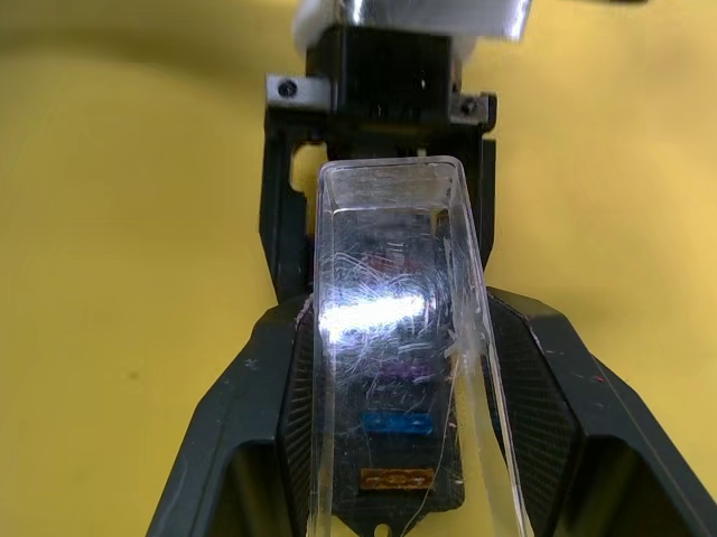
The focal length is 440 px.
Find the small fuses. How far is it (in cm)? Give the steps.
Position in the image: (398, 425)
Endpoints: (362, 421), (431, 423)
Size in pixels = sqrt((431 - 362)^2 + (423 - 421)^2) = 69 px
Actual size: about 1.4 cm
Depth = focal length * actual size / size in pixels = 440 * 1.4 / 69 = 8.9 cm
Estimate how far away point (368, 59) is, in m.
0.12
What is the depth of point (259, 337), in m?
0.07
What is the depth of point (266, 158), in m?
0.14
